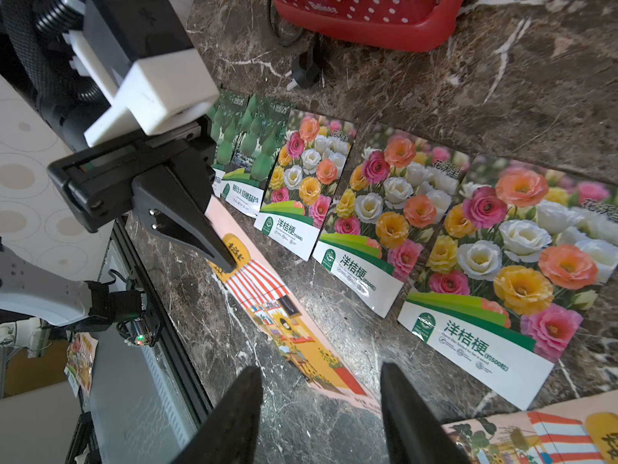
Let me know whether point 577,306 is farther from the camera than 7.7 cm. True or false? true
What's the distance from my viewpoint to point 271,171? 40.0 cm
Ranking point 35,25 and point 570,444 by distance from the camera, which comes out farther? point 570,444
